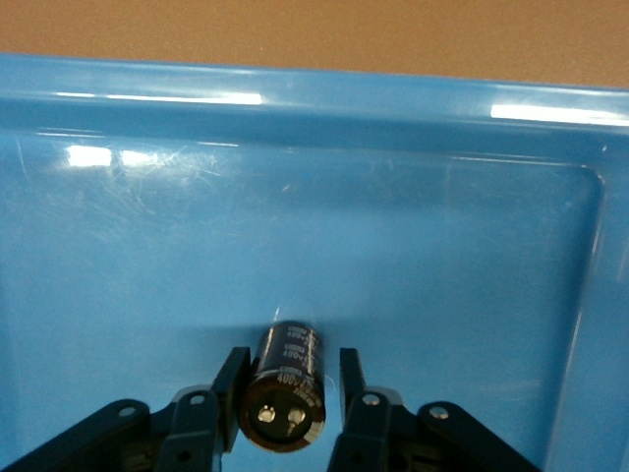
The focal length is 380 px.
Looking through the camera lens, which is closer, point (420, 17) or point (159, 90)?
point (159, 90)

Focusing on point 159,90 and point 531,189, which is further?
point 531,189

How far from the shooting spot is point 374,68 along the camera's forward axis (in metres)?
0.151

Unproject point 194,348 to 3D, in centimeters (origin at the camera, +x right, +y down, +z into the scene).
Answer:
(-5.7, 5.0, 17.5)

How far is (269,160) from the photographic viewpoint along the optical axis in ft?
0.516

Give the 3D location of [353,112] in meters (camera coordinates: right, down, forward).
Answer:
(0.011, -0.041, 0.122)

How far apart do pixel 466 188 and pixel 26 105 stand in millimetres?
167

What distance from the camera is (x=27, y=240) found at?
165mm

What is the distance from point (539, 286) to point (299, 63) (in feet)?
0.460

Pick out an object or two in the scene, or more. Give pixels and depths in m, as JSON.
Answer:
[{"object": "capacitor", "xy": [287, 386], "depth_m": 0.126}]

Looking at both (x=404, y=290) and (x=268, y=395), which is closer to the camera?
(x=268, y=395)

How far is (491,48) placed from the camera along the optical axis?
0.490ft

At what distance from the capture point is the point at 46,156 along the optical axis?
0.157m

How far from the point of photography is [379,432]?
0.099 m

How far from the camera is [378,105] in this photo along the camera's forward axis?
0.395ft

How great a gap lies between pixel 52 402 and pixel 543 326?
0.767ft

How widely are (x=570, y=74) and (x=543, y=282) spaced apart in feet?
0.285

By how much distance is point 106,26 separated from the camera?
148 mm
